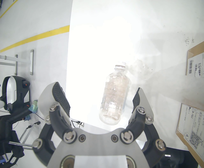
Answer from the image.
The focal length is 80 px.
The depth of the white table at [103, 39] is twenty-seven centimetres.
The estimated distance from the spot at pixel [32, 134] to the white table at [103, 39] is two hundred twenty centimetres.
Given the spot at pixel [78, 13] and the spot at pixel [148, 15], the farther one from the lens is the spot at pixel [78, 13].
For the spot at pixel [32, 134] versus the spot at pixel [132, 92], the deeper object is the spot at pixel [32, 134].
